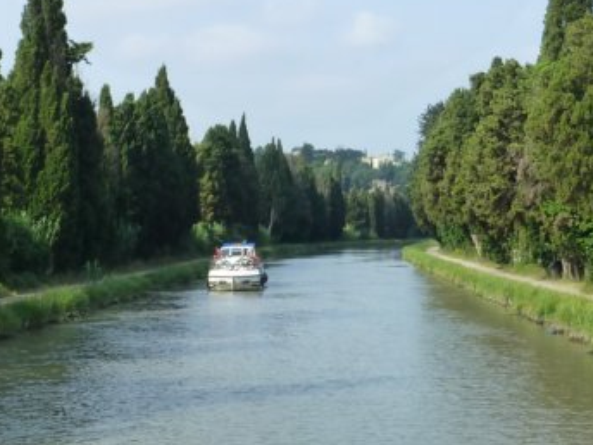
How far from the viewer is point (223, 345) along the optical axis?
121 ft

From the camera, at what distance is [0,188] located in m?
54.1

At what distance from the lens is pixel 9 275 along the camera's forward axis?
5200 cm

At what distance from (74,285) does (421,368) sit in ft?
85.6

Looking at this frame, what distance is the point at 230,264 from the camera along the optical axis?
219 feet

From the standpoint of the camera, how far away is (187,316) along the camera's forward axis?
4873 cm

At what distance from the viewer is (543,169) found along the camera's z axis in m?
48.9

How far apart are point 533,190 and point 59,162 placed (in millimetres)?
20499

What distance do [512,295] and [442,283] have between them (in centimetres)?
2111

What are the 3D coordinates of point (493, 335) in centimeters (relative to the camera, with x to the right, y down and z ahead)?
(584, 333, 3975)

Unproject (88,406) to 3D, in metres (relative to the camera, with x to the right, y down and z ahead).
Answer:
(-3.89, 3.42, 24.75)

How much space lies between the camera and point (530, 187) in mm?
56856

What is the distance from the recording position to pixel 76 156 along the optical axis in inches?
2356

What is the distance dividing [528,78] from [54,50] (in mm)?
22465

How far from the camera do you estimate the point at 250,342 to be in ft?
124

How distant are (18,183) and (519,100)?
23069mm

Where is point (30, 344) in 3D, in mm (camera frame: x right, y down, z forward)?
(-7516, 3420, 37224)
